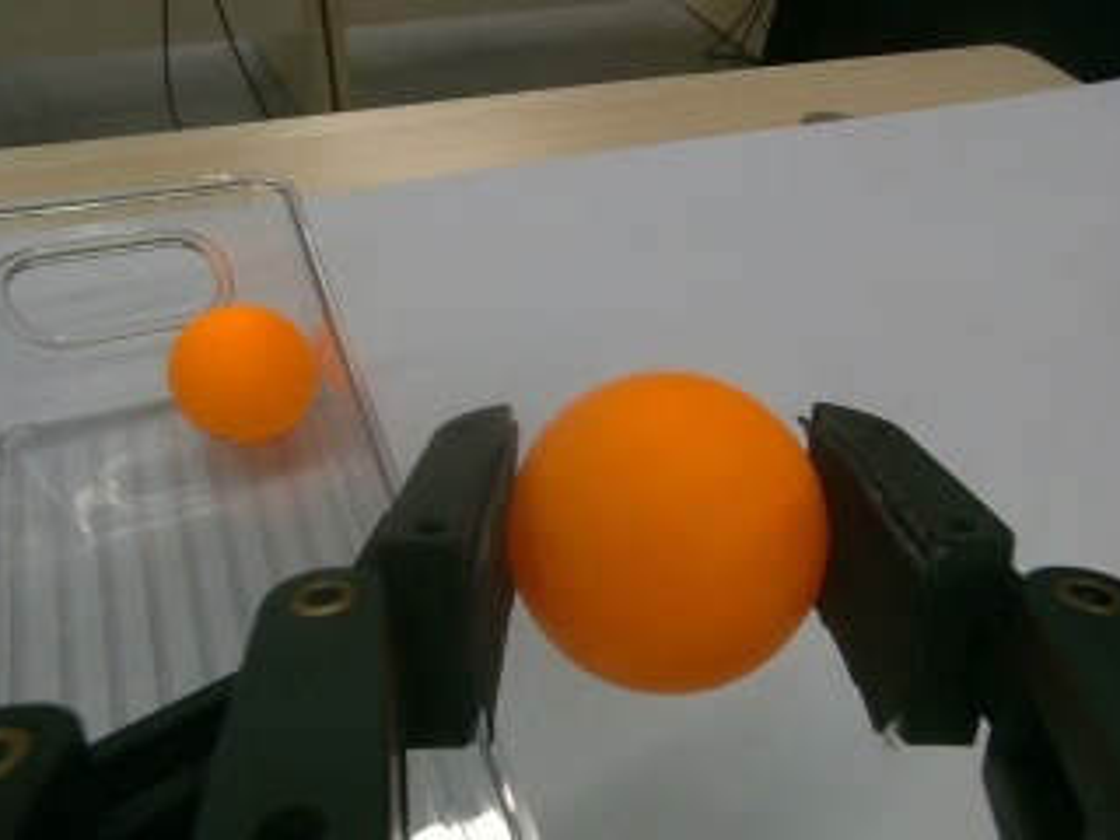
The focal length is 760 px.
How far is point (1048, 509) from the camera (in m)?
0.26
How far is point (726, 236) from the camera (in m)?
0.34
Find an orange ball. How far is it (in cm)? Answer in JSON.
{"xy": [666, 530], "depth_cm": 7.5}
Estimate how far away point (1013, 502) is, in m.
0.26
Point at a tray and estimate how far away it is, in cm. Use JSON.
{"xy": [75, 537], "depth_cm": 20.7}
